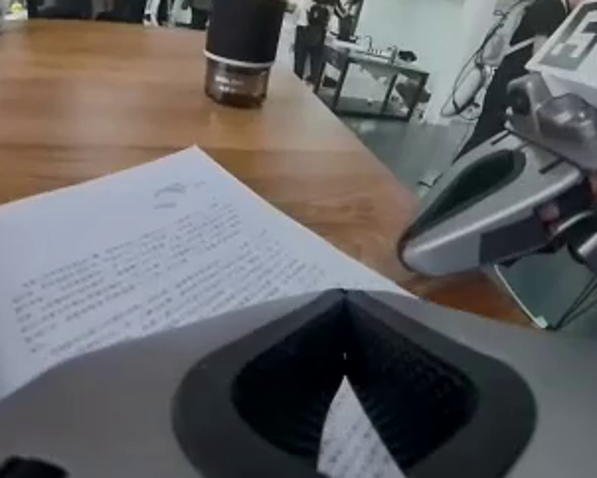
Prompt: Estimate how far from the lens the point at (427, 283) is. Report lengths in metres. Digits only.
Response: 0.195

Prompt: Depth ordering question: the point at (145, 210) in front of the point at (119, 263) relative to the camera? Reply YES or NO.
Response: NO

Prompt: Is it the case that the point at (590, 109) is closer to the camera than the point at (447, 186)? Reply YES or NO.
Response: YES

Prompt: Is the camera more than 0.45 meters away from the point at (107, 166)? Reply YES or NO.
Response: NO

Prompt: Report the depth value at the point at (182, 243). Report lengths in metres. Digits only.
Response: 0.172

